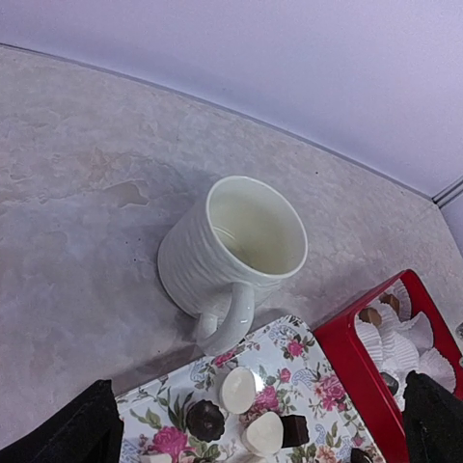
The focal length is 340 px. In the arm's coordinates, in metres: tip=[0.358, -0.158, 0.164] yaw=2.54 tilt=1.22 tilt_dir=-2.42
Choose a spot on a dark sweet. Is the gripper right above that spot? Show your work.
Dark sweet: pixel (204, 419)
Going straight down, the gripper lands at: (136, 431)
Offset right in the picture ≈ 0.043 m
Offset up in the picture ≈ 0.014 m
Picture right, in the arm's axes = (cos(yaw), sin(yaw)) = (cos(2.54), sin(2.54)) = (-0.824, 0.566)
Picture up, in the arm's axes = (-sin(yaw), cos(yaw)) = (-0.566, -0.824)
Move = offset right · picture right + offset up · picture up = 0.043 · (-0.824, 0.566) + 0.014 · (-0.566, -0.824) = (-0.043, 0.013) m
Target = tip + move = (0.358, -0.158) + (-0.043, 0.013) = (0.315, -0.145) m
Length of the move = √((-0.043)² + 0.013²) = 0.045 m
Lined up (within 0.02 m)? 0.045 ≥ 0.02, so no
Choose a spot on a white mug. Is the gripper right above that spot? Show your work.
White mug: pixel (213, 284)
Going straight down, the gripper lands at: (136, 431)
Offset right in the picture ≈ 0.027 m
Offset up in the picture ≈ 0.100 m
Picture right, in the arm's axes = (cos(yaw), sin(yaw)) = (cos(2.54), sin(2.54)) = (-0.824, 0.566)
Picture up, in the arm's axes = (-sin(yaw), cos(yaw)) = (-0.566, -0.824)
Move = offset right · picture right + offset up · picture up = 0.027 · (-0.824, 0.566) + 0.100 · (-0.566, -0.824) = (-0.079, -0.067) m
Target = tip + move = (0.358, -0.158) + (-0.079, -0.067) = (0.279, -0.225) m
Length of the move = √((-0.079)² + (-0.067)²) = 0.104 m
Lined up (within 0.02 m)? 0.104 ≥ 0.02, so no
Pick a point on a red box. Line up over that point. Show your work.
Red box: pixel (353, 366)
Going straight down, the gripper lands at: (136, 431)
Offset right in the picture ≈ 0.178 m
Offset up in the picture ≈ 0.066 m
Picture right, in the arm's axes = (cos(yaw), sin(yaw)) = (cos(2.54), sin(2.54)) = (-0.824, 0.566)
Picture up, in the arm's axes = (-sin(yaw), cos(yaw)) = (-0.566, -0.824)
Move = offset right · picture right + offset up · picture up = 0.178 · (-0.824, 0.566) + 0.066 · (-0.566, -0.824) = (-0.184, 0.046) m
Target = tip + move = (0.358, -0.158) + (-0.184, 0.046) = (0.174, -0.112) m
Length of the move = √((-0.184)² + 0.046²) = 0.190 m
Already lined up (within 0.02 m)? 0.190 ≥ 0.02, so no
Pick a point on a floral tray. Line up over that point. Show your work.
Floral tray: pixel (297, 383)
Going straight down, the gripper lands at: (136, 431)
Offset right in the picture ≈ 0.140 m
Offset up in the picture ≈ 0.056 m
Picture right, in the arm's axes = (cos(yaw), sin(yaw)) = (cos(2.54), sin(2.54)) = (-0.824, 0.566)
Picture up, in the arm's axes = (-sin(yaw), cos(yaw)) = (-0.566, -0.824)
Move = offset right · picture right + offset up · picture up = 0.140 · (-0.824, 0.566) + 0.056 · (-0.566, -0.824) = (-0.147, 0.033) m
Target = tip + move = (0.358, -0.158) + (-0.147, 0.033) = (0.211, -0.125) m
Length of the move = √((-0.147)² + 0.033²) = 0.151 m
Already lined up (within 0.02 m)? 0.151 ≥ 0.02, so no
